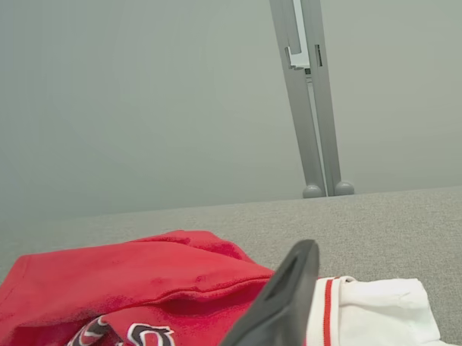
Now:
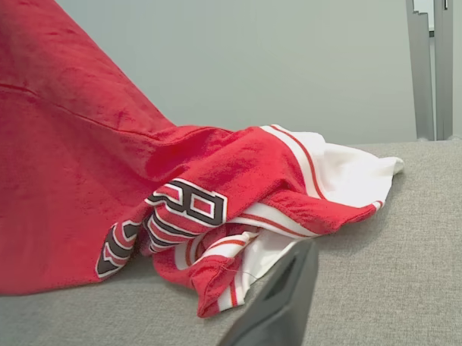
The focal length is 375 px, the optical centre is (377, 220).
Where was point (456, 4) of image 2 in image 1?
[329, 60]
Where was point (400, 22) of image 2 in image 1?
[277, 76]
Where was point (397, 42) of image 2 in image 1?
[277, 95]
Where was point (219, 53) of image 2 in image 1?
[83, 104]
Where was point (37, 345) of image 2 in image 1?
out of view
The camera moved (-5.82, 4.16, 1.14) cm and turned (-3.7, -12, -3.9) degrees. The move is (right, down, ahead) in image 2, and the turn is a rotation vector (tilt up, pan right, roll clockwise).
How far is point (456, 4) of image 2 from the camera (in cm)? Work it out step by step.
In image 1: (329, 60)
Lens distortion: small
Corrected for the turn = (329, 60) rotated by (3.7, 12, 3.9) degrees = (420, 30)
Disparity in x = 420 - 456 = -36 px
Pixels from centre = 420 - 377 = 43 px
Depth = (focal length * move right - pixels from centre * move ahead) / disparity = (375 * (-5.82) - 43 * 1.14) / (-36) = (-2182.5 - 49.02) / (-36) = -2231.52 / (-36) = 62.0 cm
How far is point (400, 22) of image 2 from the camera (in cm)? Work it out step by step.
In image 1: (277, 76)
Lens distortion: small
Corrected for the turn = (277, 76) rotated by (3.7, 12, 3.9) degrees = (367, 48)
Disparity in x = 367 - 400 = -33 px
Pixels from centre = 367 - 377 = -10 px
Depth = (focal length * move right - pixels from centre * move ahead) / disparity = (375 * (-5.82) - (-10) * 1.14) / (-33) = (-2182.5 - (-11.4)) / (-33) = -2171.1 / (-33) = 65.8 cm
